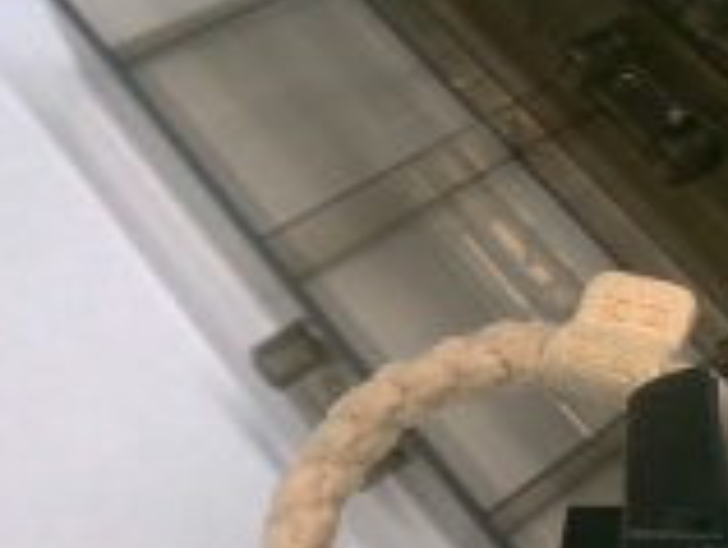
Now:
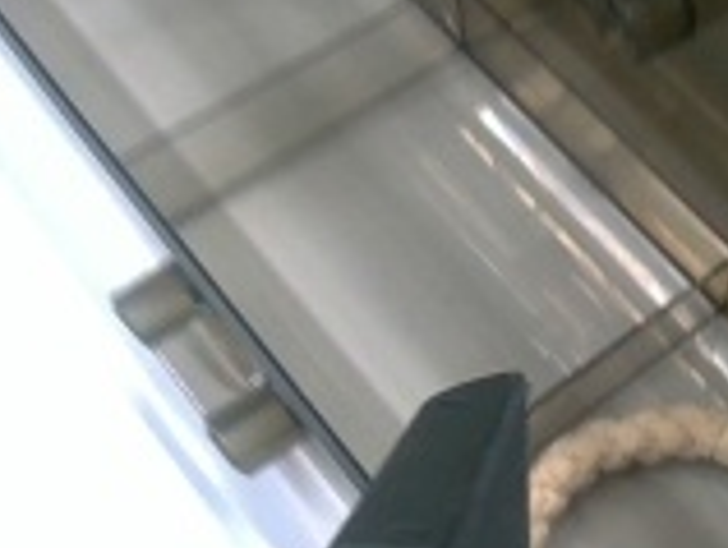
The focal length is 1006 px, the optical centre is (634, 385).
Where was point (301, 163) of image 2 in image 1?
[381, 244]
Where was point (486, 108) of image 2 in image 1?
[528, 201]
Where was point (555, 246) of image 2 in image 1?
hidden
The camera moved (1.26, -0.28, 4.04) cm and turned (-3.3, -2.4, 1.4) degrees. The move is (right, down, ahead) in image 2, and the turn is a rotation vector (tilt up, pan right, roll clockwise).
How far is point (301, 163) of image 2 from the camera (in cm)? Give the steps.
In image 1: (381, 244)
Lens distortion: small
Without the rotation = (381, 244) rotated by (3.3, 2.4, -1.4) degrees = (419, 192)
Shift in x = 419 - 301 = 118 px
Pixels from centre = 419 - 634 = -215 px
Depth = (focal length * move right - pixels from centre * move ahead) / shift = (1006 * 1.26 - (-215) * 4.04) / 118 = (1267.56 - (-868.6)) / 118 = 2136.16 / 118 = 18.1 cm
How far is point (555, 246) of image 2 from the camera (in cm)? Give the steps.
In image 1: hidden, so can't triangulate
Estimated depth: about 17.4 cm
